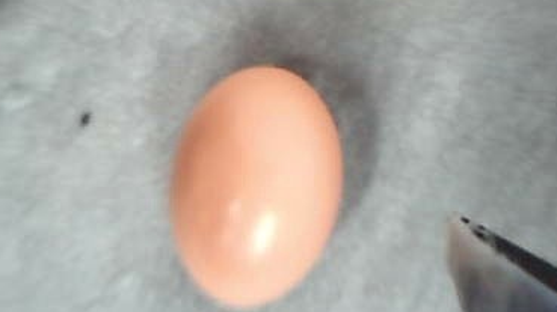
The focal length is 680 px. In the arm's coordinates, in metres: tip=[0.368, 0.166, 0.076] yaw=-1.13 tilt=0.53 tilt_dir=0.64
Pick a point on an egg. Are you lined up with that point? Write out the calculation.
Egg: at (255, 184)
Where the gripper would land: (238, 227)
Gap right in the image ≈ 0.004 m
Gap up in the image ≈ 0.010 m
Image right, in the arm's axes = (cos(yaw), sin(yaw)) = (cos(-1.13), sin(-1.13)) = (0.427, -0.904)
Image up, in the arm's axes = (-sin(yaw), cos(yaw)) = (0.904, 0.427)
Move = gap right × image right + gap up × image up = 0.004 × (0.427, -0.904) + 0.010 × (0.904, 0.427) = (0.011, 0.001) m
Target = tip + move = (0.368, 0.166) + (0.011, 0.001) = (0.379, 0.167) m
Distance to move = √(0.011² + 0.001²) = 0.011 m
Lined up (within 0.02 m)? 0.011 < 0.02, so yes
